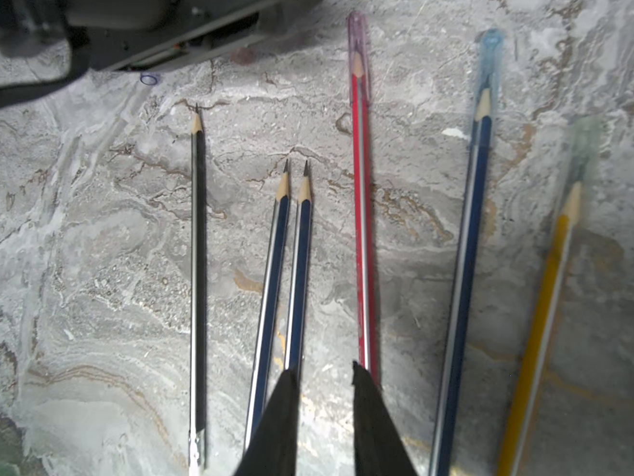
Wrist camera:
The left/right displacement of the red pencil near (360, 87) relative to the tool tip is 14 millimetres to the right.
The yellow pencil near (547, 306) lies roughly 82 millimetres from the fingertips.
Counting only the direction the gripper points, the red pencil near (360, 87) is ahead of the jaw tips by 99 millimetres.
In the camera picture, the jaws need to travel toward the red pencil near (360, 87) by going up.
